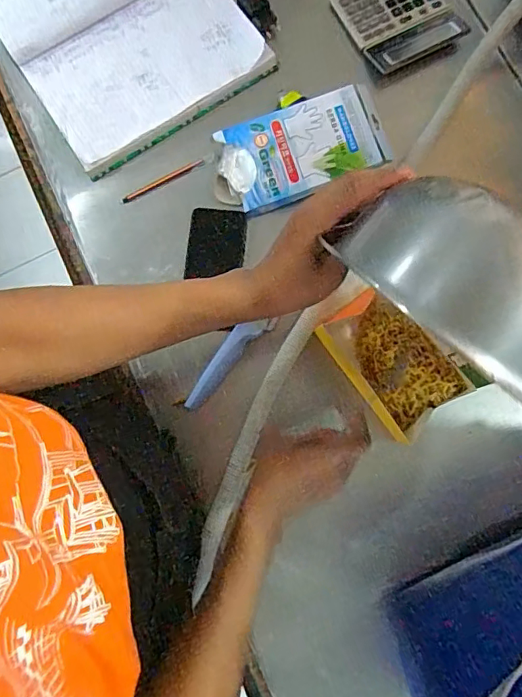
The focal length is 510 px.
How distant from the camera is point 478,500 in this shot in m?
0.642

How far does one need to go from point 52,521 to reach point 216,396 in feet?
1.130

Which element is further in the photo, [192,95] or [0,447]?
[192,95]

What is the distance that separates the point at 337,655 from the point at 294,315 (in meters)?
0.399

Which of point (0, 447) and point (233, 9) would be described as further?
point (233, 9)

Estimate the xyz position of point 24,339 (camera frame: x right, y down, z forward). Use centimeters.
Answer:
(-18.0, -0.9, 39.5)

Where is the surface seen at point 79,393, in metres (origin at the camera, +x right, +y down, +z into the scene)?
(-0.220, 0.051, 0.633)

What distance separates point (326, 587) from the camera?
2.139 ft

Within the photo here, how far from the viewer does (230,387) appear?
66.1 cm

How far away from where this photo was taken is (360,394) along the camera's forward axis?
2.025 feet

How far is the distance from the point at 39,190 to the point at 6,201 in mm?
1025

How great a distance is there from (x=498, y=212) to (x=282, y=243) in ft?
0.569

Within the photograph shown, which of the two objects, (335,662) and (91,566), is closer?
(91,566)

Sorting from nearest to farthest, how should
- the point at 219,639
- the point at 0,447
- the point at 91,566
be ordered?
the point at 0,447
the point at 91,566
the point at 219,639

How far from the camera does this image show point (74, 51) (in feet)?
2.235

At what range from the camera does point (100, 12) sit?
0.668 metres

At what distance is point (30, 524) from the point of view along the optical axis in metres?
0.305

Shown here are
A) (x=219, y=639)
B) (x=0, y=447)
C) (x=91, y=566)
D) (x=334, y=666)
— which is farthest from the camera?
(x=334, y=666)

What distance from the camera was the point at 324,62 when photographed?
67.0cm

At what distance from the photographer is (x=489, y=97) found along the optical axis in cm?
68.1

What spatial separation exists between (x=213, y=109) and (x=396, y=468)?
21.23 inches

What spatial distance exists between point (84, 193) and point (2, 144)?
1146mm

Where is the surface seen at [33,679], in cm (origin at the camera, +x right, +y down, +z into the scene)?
(-11.9, 17.0, 29.2)
